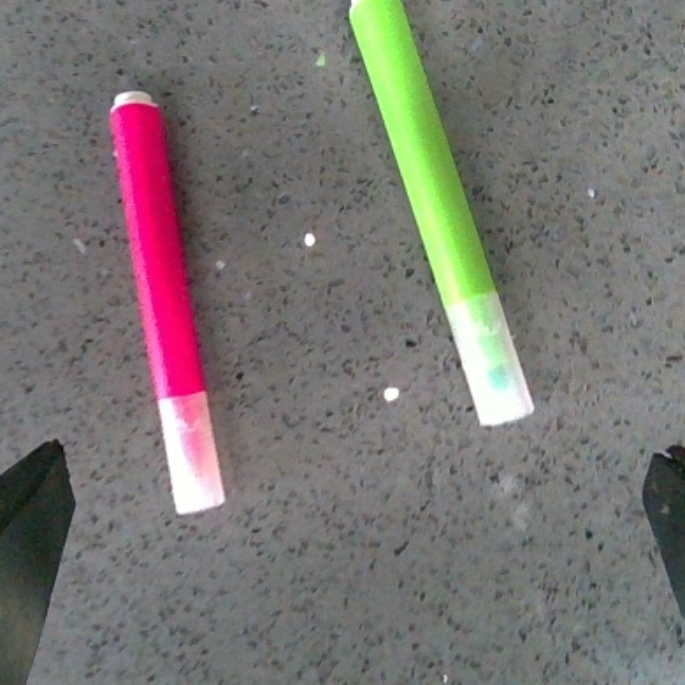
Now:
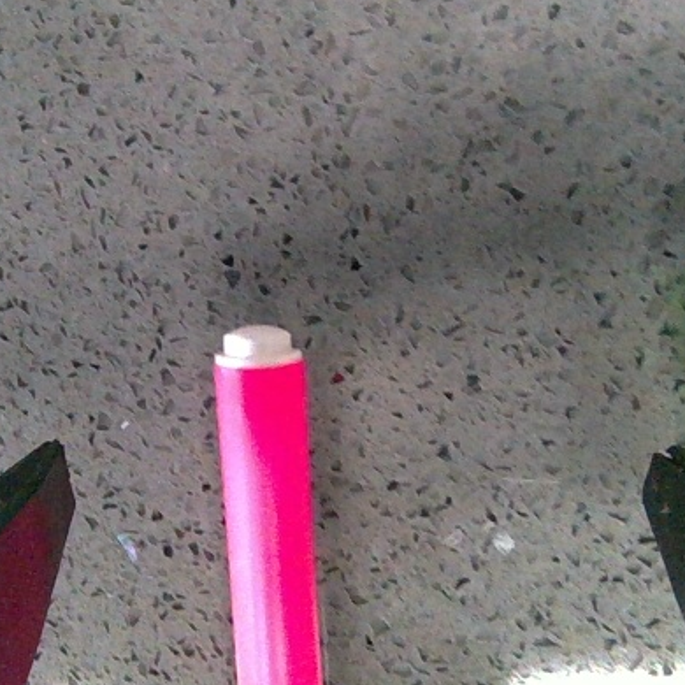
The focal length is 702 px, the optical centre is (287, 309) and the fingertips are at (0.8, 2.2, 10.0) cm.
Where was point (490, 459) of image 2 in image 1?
[269, 151]
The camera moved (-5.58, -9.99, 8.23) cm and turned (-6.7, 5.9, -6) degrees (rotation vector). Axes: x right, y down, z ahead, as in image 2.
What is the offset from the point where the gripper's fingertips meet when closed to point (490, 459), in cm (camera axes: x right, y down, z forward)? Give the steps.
Same point in image 1: (269, 151)
Lens distortion: small
Without the rotation = (269, 151) rotated by (6.7, -5.9, 6) degrees = (216, 56)
Parallax in y = 56 - 459 = -403 px
Pixels from centre = 56 - 309 = -253 px
Depth = (focal length * move down - pixels from centre * move ahead) / parallax = (702 * (-9.99) - (-253) * 8.23) / (-403) = (-7012.98 - (-2082.19)) / (-403) = -4930.79 / (-403) = 12.2 cm
Right of the camera = (x - centre x) * depth / focal length = (490 - 287) * 12.2 / 702 = 3.5 cm
Down from the camera = (y - centre y) * depth / focal length = (459 - 309) * 12.2 / 702 = 2.6 cm
Offset = (right, down, depth) - fingertips = (3.5, 2.6, 12.2) - (0.8, 2.2, 10.0) = (2.7, 0.4, 2.2) cm
Would closing now pinch that exact spot? no
